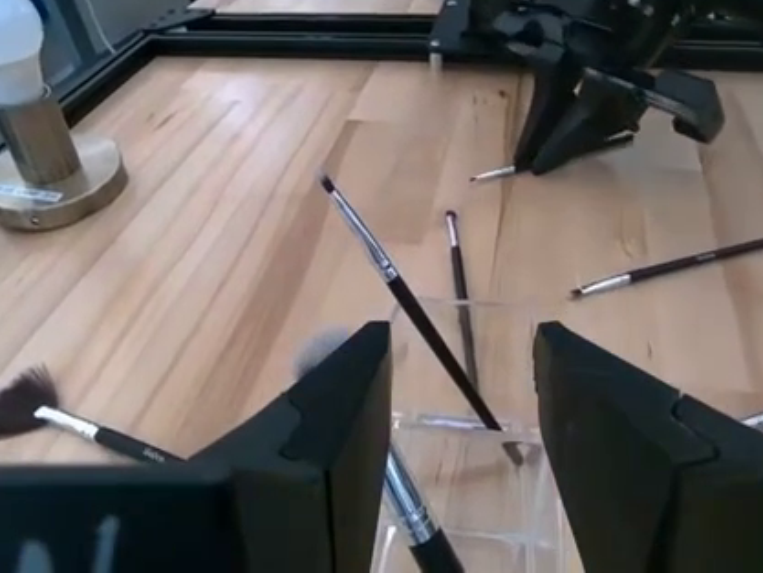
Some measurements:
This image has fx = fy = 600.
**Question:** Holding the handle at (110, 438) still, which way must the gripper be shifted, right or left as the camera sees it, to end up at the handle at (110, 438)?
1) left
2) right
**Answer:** 1

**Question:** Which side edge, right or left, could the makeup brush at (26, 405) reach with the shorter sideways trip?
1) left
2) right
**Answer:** 1

